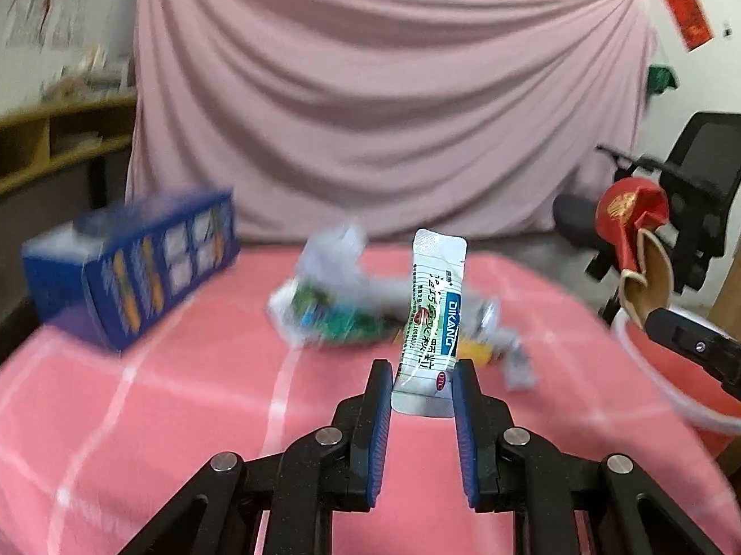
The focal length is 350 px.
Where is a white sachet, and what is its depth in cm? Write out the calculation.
Pixel: (434, 322)
Edges: (407, 321), (459, 326)
Apparent span = sqrt((459 - 407)^2 + (326 - 321)^2) = 52 px
Physical span: about 2.1 cm
Depth = focal length * physical span / apparent span = 350 * 2.1 / 52 = 14.1 cm
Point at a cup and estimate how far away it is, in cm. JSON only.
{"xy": [634, 217], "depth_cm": 15.5}
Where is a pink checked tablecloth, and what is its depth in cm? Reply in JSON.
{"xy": [162, 409], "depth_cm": 15.1}
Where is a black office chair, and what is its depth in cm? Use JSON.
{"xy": [688, 195], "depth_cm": 55.4}
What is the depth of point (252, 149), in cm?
92.5
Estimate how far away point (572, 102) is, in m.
1.025
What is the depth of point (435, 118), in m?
1.010
